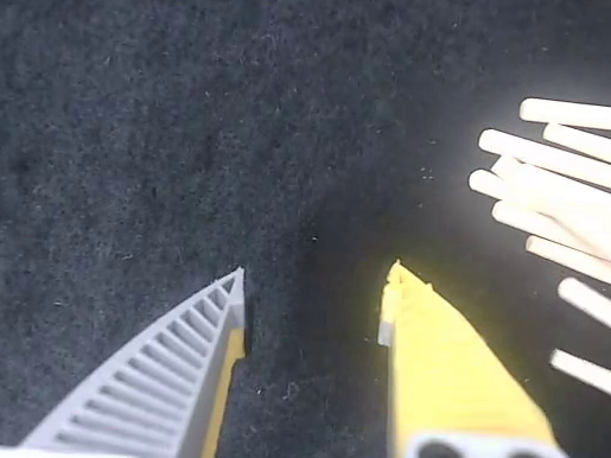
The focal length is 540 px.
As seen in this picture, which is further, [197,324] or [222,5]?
[222,5]

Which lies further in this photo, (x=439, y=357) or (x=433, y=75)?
(x=433, y=75)

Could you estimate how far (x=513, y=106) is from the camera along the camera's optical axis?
5.54 inches

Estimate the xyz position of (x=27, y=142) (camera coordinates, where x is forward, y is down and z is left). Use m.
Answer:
(0.142, -0.023, 0.073)

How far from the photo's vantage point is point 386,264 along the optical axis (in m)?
0.145

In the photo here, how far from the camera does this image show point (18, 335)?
147 mm

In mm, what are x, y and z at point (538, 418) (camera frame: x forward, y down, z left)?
(86, 30, -36)

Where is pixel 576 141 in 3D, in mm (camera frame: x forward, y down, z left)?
(139, -23, -70)

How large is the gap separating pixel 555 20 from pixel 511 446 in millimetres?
110

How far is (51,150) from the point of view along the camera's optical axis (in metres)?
0.142

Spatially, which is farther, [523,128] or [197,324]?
[523,128]

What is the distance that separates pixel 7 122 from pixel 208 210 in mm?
57

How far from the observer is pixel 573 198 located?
0.141 meters

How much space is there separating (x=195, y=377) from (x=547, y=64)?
0.380 ft

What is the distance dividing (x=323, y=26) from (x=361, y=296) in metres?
0.072

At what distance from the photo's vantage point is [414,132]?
14.2cm

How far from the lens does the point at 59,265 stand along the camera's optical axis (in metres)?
0.145

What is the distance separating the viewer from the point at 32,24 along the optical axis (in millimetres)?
139

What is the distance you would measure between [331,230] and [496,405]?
6.6cm

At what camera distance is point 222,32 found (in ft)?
0.456
